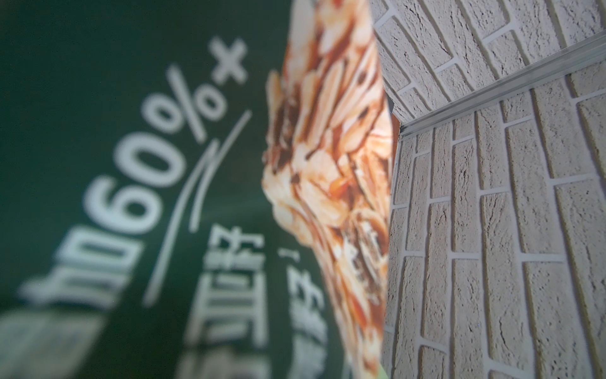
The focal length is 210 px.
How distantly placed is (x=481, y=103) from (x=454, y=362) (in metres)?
0.466

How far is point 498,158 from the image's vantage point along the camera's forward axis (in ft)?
1.291

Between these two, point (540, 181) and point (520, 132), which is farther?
point (520, 132)

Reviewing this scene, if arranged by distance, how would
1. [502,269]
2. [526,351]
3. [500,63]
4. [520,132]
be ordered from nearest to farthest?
[526,351]
[502,269]
[520,132]
[500,63]

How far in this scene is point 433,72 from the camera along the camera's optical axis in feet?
1.704

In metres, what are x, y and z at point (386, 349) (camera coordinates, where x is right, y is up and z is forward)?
(0.176, -0.283, 0.396)

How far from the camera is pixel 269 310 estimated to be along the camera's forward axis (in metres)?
0.067

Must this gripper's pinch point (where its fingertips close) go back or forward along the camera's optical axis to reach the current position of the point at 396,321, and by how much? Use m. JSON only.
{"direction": "forward", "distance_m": 0.309}

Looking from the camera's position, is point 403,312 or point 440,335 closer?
point 440,335

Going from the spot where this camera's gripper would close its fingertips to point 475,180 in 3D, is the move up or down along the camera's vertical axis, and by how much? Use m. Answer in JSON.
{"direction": "up", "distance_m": 0.061}

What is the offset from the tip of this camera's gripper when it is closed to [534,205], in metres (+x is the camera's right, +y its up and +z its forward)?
(0.370, 0.023, 0.229)

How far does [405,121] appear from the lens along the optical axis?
25.21 inches

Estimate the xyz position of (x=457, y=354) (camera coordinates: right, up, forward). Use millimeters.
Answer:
(247, -234, 316)

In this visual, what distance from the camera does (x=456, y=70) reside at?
0.499 m

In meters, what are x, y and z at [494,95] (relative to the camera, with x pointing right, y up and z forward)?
(0.423, 0.176, 0.443)

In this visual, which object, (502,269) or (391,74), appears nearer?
(502,269)

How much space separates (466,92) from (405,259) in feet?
1.343

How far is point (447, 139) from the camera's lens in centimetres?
49.1

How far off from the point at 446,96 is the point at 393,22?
0.225 meters

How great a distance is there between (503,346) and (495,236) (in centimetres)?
14.6

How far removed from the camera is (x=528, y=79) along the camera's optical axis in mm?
408

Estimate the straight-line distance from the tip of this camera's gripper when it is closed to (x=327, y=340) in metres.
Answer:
0.030

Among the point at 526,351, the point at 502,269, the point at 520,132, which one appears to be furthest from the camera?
the point at 520,132

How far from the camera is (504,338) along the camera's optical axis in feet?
0.937

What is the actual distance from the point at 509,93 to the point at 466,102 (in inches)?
2.86

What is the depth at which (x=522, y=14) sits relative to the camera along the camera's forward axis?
398 millimetres

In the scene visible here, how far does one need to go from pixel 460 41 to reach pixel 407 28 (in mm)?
114
